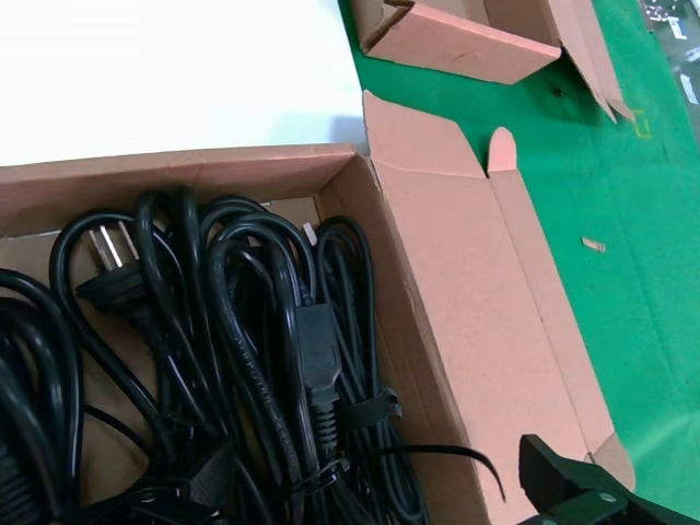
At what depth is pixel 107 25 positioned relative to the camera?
20.6cm

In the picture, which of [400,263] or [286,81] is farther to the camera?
[286,81]

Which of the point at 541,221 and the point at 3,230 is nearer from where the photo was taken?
the point at 3,230

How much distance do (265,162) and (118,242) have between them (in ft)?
0.224

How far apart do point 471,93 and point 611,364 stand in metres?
0.268

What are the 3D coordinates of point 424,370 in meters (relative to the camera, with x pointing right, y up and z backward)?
(0.035, -0.051, -0.207)

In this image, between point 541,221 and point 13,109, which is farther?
point 541,221

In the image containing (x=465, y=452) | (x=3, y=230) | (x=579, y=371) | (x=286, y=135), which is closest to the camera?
(x=3, y=230)

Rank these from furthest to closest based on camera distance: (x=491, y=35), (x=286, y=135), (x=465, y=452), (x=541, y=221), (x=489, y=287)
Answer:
(x=541, y=221) → (x=491, y=35) → (x=489, y=287) → (x=286, y=135) → (x=465, y=452)

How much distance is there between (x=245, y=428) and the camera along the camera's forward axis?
17.3 cm

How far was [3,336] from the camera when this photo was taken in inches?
5.78

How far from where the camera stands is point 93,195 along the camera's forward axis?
155 mm

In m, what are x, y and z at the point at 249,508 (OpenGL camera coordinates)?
(-0.040, -0.095, -0.166)

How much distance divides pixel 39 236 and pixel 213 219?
0.070m

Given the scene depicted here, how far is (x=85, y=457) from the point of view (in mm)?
166

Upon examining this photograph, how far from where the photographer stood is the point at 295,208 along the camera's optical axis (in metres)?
0.232

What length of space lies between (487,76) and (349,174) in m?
0.226

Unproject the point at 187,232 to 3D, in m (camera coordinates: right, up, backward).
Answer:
(-0.063, 0.013, -0.164)

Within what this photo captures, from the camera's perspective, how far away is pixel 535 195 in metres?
0.378

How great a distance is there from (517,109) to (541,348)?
0.223 m

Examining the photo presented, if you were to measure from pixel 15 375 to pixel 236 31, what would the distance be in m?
0.207

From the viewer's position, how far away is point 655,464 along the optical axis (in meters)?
0.371

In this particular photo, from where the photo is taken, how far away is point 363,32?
0.294 meters
